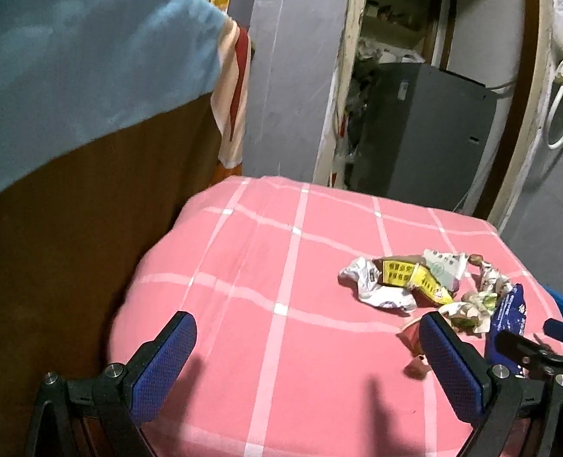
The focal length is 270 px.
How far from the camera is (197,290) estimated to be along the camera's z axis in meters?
0.176

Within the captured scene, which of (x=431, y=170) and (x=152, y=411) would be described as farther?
(x=431, y=170)

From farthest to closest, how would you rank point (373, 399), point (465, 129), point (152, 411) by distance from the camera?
1. point (465, 129)
2. point (373, 399)
3. point (152, 411)

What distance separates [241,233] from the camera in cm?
23.9

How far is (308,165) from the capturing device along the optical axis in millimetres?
706

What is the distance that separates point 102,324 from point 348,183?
1.678 meters

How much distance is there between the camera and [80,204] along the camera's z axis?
4.70 inches

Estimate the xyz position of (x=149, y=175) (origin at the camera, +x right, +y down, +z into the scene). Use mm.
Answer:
(-117, -47, 210)

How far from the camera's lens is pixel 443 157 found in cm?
100.6

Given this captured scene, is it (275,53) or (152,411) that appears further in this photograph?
(275,53)

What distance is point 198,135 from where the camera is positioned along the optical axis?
0.327 metres

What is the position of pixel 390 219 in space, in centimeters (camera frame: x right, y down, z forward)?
(15.2, -1.3, 34.6)

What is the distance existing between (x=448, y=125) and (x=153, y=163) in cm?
117.0

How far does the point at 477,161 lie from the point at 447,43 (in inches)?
39.81

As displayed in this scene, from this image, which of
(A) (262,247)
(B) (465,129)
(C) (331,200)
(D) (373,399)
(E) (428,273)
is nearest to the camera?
(D) (373,399)

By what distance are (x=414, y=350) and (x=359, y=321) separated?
0.049 meters

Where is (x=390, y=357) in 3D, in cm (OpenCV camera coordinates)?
(7.4, 8.9, 15.6)

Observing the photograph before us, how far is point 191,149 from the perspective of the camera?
314 millimetres

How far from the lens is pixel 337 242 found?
0.893 ft

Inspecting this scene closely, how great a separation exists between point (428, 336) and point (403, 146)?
1.077 m

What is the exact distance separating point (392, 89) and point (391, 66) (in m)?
0.140

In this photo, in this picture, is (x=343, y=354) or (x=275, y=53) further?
(x=275, y=53)

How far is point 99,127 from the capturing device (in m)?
0.119
